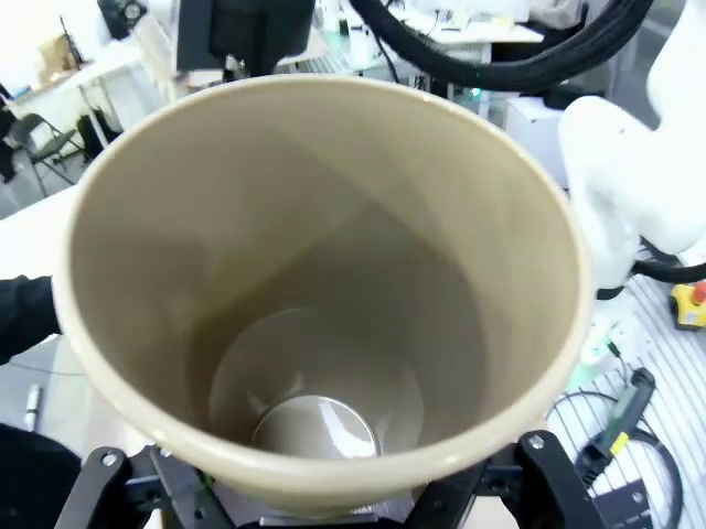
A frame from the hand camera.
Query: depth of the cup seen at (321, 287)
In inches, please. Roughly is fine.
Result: 6
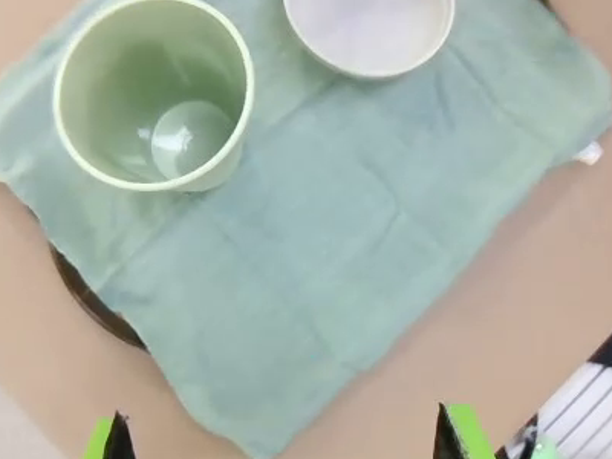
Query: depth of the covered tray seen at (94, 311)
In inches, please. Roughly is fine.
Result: 14
